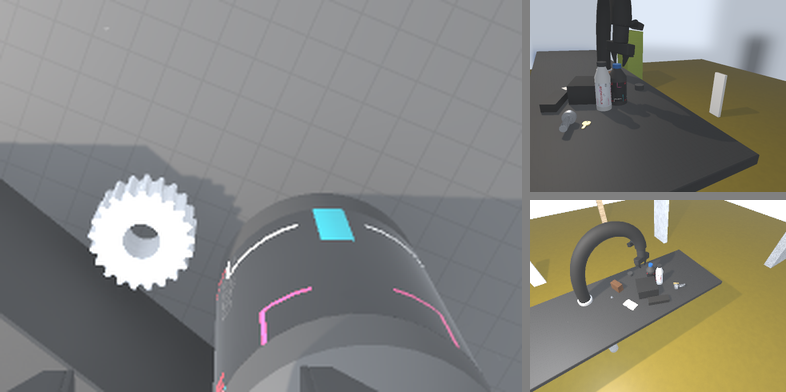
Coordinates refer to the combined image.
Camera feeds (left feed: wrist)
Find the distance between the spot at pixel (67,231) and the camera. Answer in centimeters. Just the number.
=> 27.1
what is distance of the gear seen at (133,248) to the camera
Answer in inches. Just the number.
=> 10.3
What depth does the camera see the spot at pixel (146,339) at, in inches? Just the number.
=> 9.9
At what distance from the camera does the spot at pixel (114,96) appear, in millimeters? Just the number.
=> 257
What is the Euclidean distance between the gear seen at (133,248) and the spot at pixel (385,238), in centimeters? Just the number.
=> 7.7
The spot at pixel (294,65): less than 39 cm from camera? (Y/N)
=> Y
